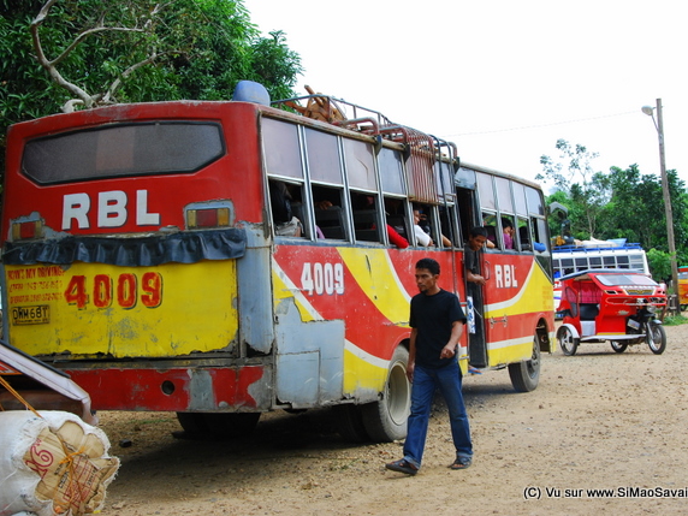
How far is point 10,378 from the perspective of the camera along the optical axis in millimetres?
5736

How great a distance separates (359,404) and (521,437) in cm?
175

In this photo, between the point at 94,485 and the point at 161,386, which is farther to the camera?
the point at 161,386

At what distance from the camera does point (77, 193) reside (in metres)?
7.06

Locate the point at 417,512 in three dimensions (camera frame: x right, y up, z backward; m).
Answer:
(0.49, -1.69, -5.79)

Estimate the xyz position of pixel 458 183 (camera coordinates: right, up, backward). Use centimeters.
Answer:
(141, 91, -1071)

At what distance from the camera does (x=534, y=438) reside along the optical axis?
8.62 meters

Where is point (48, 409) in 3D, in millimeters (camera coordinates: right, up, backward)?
(-1899, -975, -5669)

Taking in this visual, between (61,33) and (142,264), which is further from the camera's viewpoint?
(61,33)

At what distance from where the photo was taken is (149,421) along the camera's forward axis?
35.9ft

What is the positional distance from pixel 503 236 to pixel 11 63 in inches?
281

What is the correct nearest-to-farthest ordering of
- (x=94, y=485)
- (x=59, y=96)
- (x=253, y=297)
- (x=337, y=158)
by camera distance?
(x=94, y=485) < (x=253, y=297) < (x=337, y=158) < (x=59, y=96)

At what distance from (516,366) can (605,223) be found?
1289 inches

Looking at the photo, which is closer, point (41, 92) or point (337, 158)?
point (337, 158)

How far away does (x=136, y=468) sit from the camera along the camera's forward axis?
25.7 ft

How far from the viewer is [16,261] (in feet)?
23.7

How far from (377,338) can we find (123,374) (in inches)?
96.0

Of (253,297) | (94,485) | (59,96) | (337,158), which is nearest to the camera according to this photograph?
(94,485)

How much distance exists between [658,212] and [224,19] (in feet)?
92.9

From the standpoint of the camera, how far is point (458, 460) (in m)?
7.21

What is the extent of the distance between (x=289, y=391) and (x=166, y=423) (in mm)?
4476

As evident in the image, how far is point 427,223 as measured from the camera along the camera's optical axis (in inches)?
392

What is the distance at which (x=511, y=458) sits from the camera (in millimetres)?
7586
